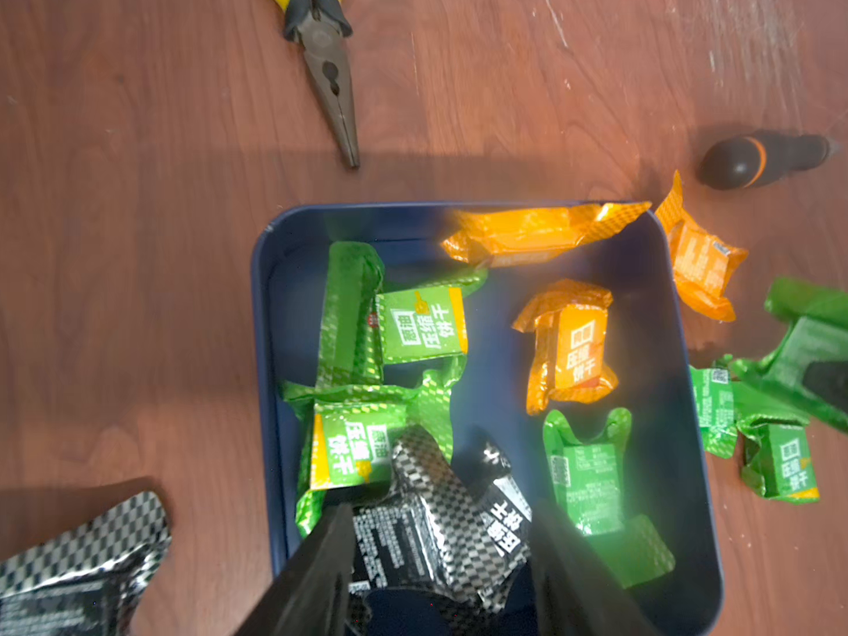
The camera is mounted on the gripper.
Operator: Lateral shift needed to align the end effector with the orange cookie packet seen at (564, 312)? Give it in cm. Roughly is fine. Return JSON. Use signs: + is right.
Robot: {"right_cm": 6}
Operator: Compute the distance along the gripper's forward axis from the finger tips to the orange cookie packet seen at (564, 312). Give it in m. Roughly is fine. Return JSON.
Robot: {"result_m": 0.11}
